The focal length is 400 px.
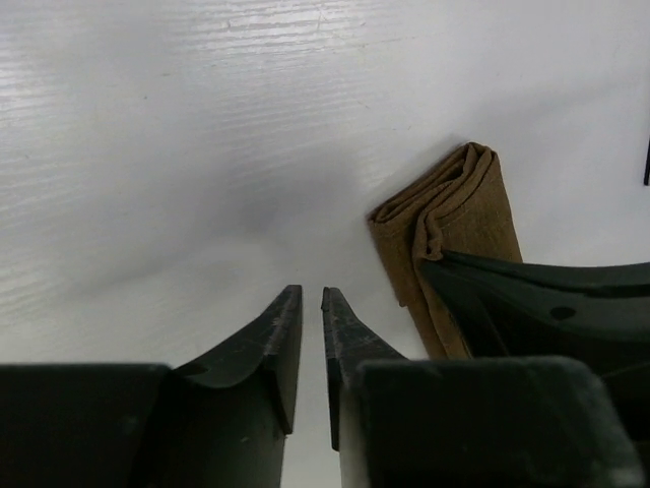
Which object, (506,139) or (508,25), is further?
(506,139)

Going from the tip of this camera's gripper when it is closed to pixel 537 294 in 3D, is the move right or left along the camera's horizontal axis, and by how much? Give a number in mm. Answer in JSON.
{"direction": "right", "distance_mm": 91}

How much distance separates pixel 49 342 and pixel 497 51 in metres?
0.264

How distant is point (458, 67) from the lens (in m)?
0.212

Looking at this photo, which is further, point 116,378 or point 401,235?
point 401,235

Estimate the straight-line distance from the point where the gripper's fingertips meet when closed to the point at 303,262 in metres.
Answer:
0.060

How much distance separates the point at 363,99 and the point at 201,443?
0.578ft

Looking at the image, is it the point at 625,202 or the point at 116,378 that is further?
the point at 625,202

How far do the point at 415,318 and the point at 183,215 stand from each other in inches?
6.10

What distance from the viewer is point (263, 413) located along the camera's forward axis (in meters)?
0.072

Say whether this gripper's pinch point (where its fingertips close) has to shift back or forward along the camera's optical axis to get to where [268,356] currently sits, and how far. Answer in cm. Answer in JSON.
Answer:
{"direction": "back", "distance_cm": 6.6}

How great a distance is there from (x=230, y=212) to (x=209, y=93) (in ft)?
0.168

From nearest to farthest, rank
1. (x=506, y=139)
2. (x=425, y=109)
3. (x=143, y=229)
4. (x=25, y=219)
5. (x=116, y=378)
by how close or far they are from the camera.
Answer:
(x=116, y=378) < (x=25, y=219) < (x=143, y=229) < (x=425, y=109) < (x=506, y=139)

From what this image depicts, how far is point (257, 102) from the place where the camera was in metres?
0.169

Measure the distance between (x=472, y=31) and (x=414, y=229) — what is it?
10.9cm

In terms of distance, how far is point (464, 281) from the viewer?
18.9 centimetres

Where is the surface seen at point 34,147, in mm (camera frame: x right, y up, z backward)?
(-103, 36, -138)

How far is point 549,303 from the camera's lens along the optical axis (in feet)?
0.504

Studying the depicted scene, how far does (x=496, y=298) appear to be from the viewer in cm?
17.4

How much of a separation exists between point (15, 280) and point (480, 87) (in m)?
0.242

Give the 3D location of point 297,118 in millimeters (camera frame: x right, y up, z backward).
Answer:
(-14, 59, -180)

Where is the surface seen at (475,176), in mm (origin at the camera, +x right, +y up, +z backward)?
(81, 40, -218)

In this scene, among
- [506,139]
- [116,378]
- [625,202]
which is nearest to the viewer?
[116,378]

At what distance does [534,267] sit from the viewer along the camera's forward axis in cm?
17.5

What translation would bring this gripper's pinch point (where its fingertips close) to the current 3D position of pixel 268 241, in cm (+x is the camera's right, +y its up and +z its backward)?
(-2.3, 2.0, -4.5)

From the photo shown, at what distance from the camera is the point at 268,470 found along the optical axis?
79 mm

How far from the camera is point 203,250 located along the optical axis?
181 millimetres
